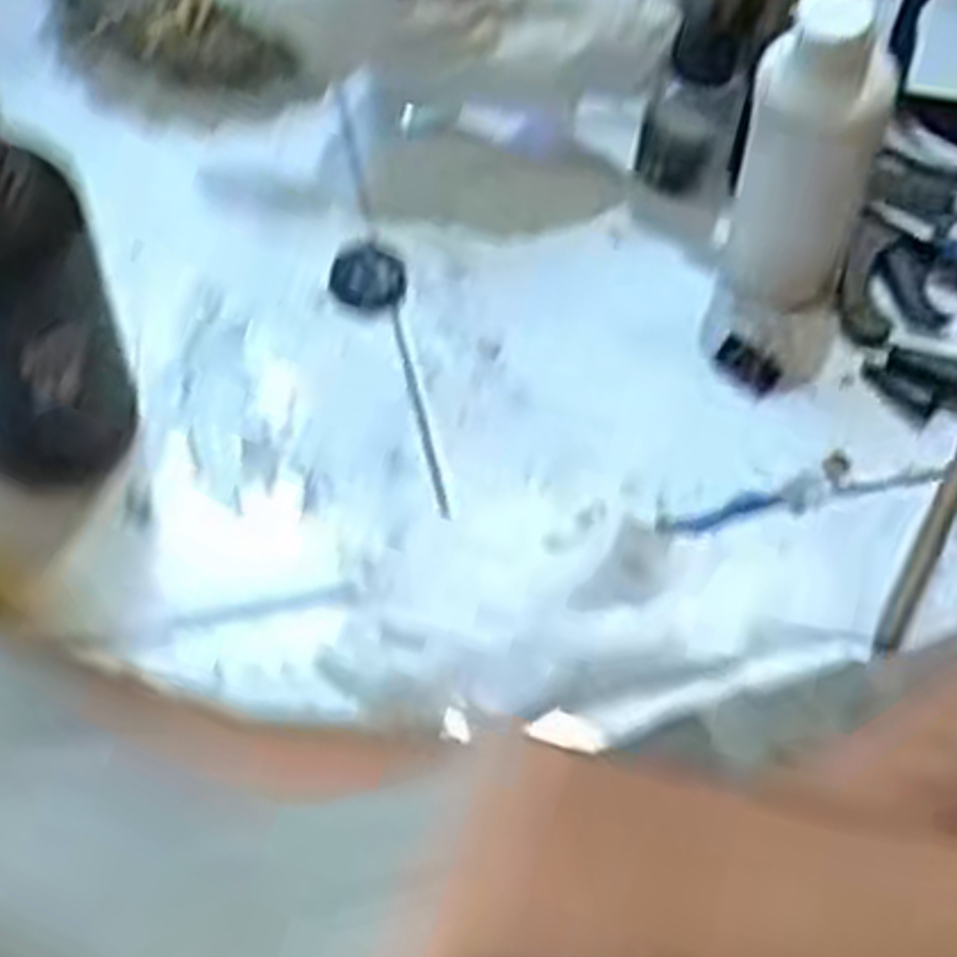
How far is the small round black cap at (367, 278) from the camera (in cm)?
70.4
